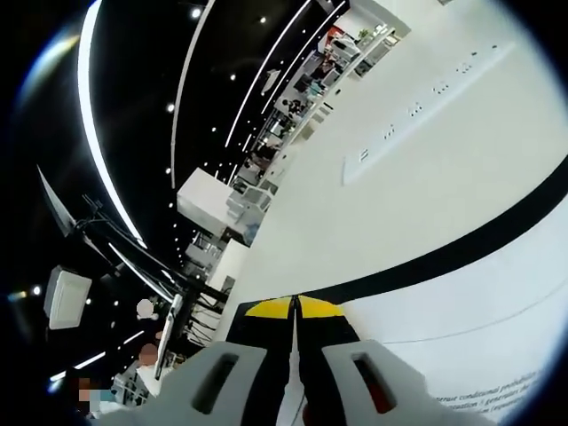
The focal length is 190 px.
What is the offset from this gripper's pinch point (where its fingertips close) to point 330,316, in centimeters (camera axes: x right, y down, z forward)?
(1.5, -1.3, -4.5)

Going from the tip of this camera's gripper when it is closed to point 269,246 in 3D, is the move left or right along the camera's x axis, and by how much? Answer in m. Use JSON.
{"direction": "left", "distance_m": 0.046}

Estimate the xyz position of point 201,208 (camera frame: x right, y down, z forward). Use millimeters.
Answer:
(-2102, -205, 4048)

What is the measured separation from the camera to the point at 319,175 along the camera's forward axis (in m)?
0.312

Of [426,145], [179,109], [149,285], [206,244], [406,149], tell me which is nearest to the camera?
[426,145]

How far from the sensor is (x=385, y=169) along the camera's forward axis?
0.140 meters

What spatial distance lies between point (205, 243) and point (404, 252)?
4975mm

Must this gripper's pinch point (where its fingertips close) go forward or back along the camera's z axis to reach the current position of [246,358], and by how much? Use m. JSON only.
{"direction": "back", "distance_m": 0.076}

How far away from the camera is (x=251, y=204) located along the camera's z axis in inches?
137.39

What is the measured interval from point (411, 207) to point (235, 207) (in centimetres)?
389.3

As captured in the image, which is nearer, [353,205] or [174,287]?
[353,205]

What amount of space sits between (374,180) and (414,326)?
0.125 m

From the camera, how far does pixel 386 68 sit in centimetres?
28.8

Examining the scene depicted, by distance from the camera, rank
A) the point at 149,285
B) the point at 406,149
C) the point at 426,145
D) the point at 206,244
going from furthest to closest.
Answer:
the point at 206,244 > the point at 149,285 > the point at 406,149 > the point at 426,145

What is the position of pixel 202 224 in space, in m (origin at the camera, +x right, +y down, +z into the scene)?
(-2.257, 0.184, 4.398)

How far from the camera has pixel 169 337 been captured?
327 mm

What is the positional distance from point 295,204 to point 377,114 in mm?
214

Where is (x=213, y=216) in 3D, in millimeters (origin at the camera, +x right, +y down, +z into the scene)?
(-1807, 3, 4084)

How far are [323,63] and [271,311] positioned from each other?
4992mm

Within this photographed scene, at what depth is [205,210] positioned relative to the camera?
13.328 ft

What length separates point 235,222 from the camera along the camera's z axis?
4190 millimetres

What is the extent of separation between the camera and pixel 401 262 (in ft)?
0.273

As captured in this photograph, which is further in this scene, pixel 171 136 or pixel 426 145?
pixel 171 136

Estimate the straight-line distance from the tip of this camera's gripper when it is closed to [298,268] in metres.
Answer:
0.064

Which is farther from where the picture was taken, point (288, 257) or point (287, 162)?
point (287, 162)

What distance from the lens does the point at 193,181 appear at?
14.156ft

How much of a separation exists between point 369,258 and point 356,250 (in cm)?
1.7
